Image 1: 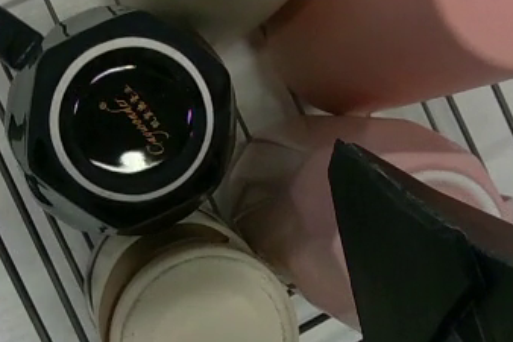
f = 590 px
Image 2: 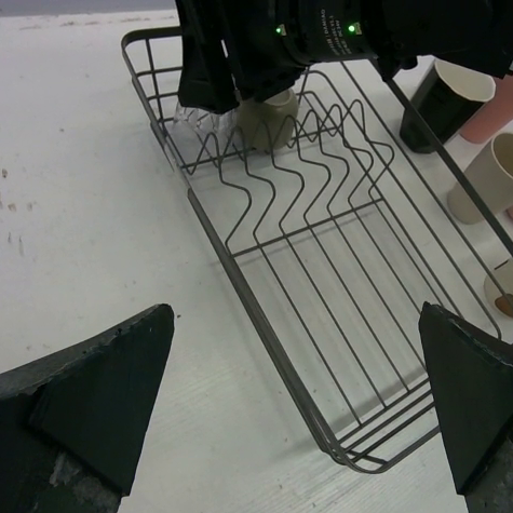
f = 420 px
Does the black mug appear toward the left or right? Right.
